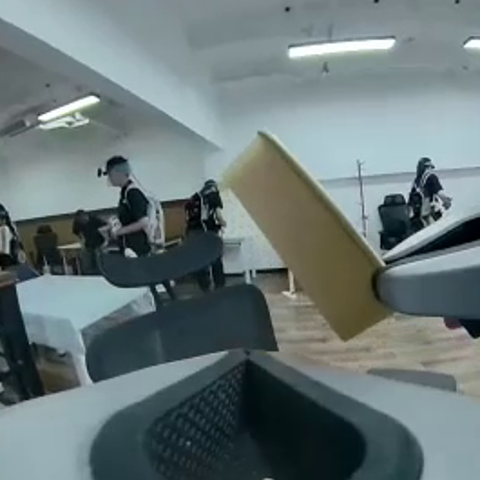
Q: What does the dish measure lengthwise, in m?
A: 0.139 metres
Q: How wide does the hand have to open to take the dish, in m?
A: 0.046 metres
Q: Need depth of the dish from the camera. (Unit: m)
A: 0.165 metres
